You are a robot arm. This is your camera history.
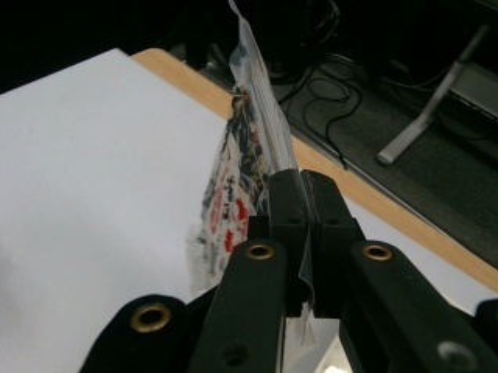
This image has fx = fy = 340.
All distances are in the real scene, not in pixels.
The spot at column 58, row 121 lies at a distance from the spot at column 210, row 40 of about 122.5 cm.
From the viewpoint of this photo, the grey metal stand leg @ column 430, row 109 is 147.9 cm away.
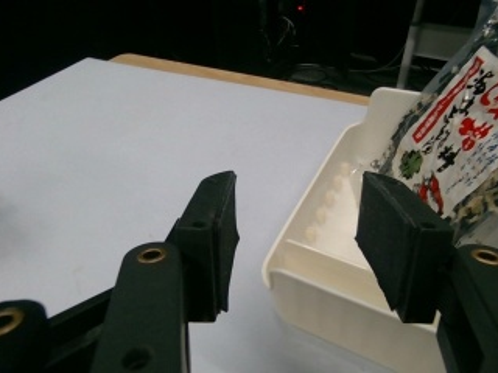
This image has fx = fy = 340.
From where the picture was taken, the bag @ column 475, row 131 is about 22.2 cm away.
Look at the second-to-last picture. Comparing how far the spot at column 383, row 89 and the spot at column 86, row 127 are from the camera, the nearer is the spot at column 86, row 127.
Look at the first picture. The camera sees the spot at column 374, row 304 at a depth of 6.0 cm.
